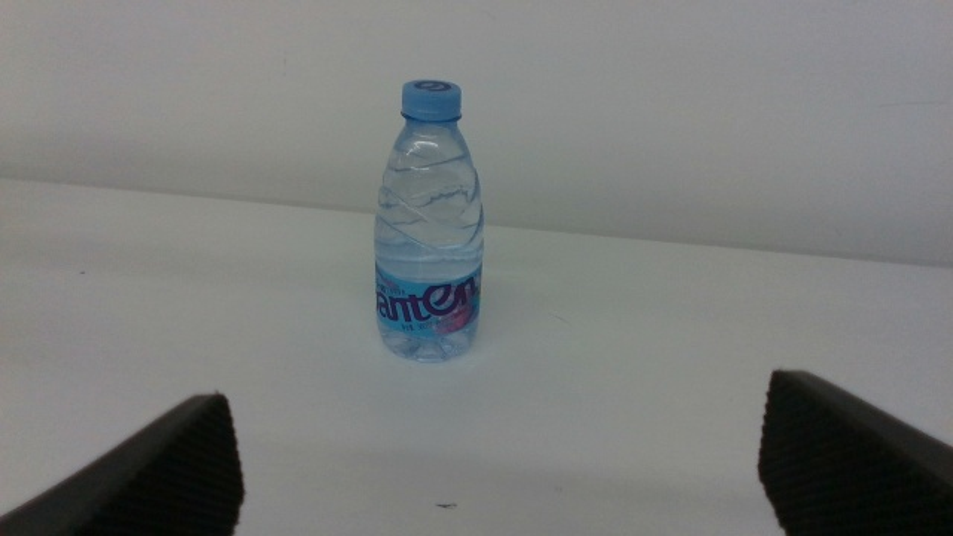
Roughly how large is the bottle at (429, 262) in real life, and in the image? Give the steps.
Actual span: about 16.3 cm
Edge pixels: (429, 81), (429, 361)
Span in pixels = 361 - 81 = 280 px
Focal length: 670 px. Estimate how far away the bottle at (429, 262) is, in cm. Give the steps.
Distance from the camera = focal length * actual span / span in pixels = 670 * 16.3 / 280 = 39.0 cm
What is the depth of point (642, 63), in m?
0.560
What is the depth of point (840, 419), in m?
0.101
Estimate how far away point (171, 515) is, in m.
0.100
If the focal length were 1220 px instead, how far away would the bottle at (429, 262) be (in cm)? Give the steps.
Distance from the camera = focal length * actual span / span in pixels = 1220 * 16.3 / 280 = 71.0 cm
